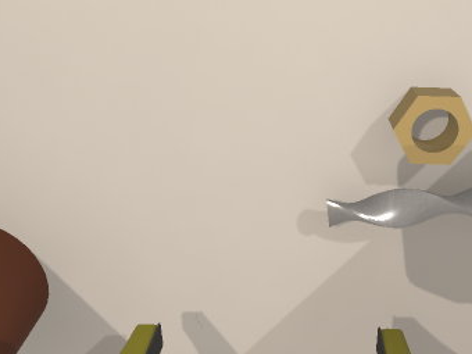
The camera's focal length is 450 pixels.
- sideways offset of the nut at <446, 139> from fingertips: right by 5.0 cm
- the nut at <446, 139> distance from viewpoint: 12.7 cm
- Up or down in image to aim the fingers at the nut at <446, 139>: up
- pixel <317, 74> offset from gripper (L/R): right by 1.4 cm
